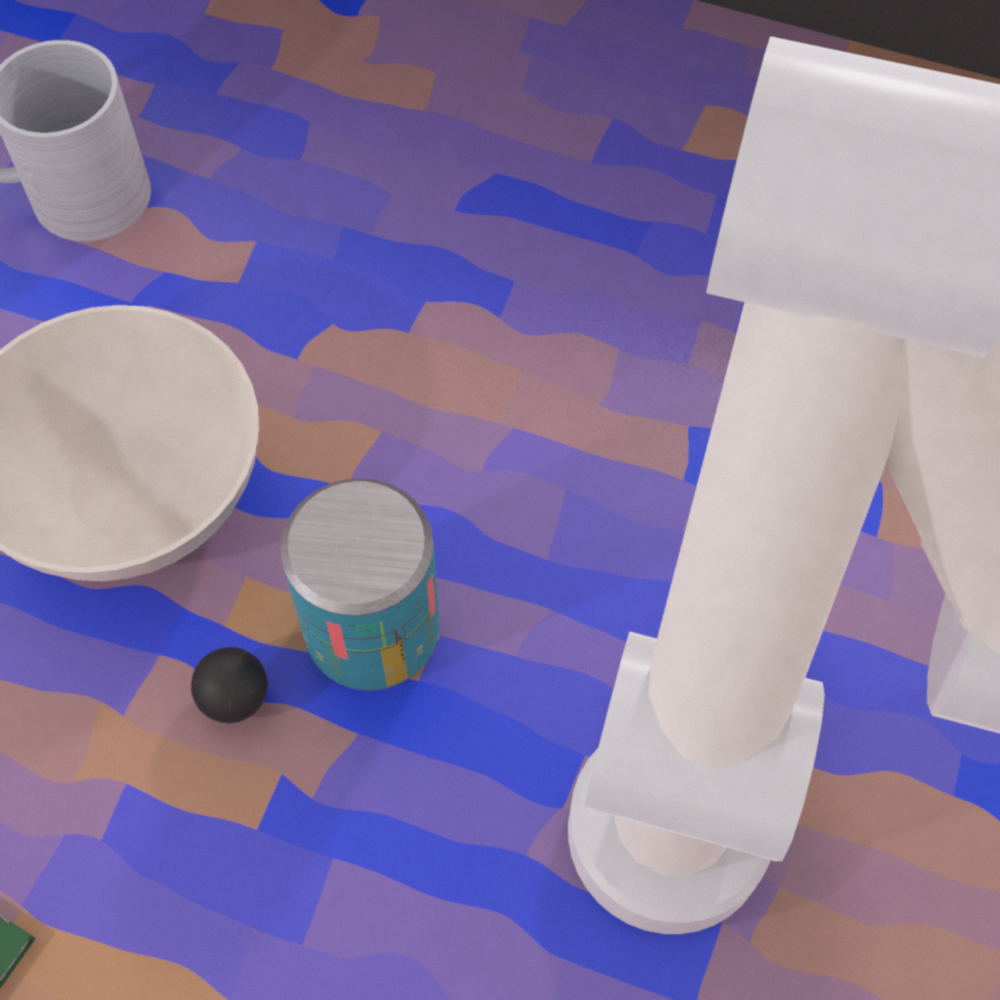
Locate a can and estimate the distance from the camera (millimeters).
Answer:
(363,582), 692 millimeters

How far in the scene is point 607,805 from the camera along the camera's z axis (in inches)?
23.76

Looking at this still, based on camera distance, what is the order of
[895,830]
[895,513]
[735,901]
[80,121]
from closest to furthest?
[735,901]
[895,830]
[895,513]
[80,121]

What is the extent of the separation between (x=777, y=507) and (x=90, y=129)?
536 mm

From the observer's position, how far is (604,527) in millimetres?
830

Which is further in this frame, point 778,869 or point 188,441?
point 188,441

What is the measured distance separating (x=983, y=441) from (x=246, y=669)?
0.415m

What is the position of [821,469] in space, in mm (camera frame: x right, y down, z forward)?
(104, -10, 471)

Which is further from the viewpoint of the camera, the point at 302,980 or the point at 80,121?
the point at 80,121

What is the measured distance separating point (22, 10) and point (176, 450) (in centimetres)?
38.5

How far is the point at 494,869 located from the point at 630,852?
76 mm

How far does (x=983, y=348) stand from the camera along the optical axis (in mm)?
424

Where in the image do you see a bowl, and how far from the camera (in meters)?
(120,441), 0.850 meters

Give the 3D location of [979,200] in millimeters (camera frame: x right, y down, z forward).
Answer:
(130, -81, 394)

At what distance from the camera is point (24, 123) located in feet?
2.963

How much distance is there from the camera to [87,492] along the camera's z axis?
83.4 centimetres

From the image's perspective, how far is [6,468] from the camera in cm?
81.7

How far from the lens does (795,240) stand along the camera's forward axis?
407 millimetres

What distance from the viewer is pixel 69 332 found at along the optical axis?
2.705ft
